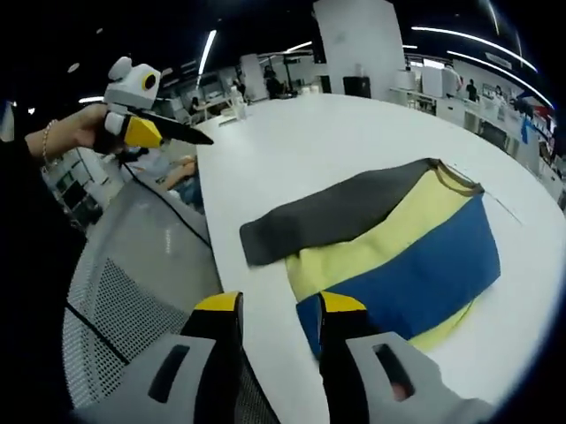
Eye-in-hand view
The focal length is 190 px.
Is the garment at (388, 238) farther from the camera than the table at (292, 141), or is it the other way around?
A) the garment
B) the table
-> B) the table
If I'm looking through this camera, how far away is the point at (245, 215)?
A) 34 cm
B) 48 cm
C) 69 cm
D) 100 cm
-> A) 34 cm
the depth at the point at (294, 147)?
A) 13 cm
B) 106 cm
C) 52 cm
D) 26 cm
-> C) 52 cm
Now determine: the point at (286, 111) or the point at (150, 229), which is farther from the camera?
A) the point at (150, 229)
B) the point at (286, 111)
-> B) the point at (286, 111)
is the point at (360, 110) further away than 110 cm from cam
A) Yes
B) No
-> B) No
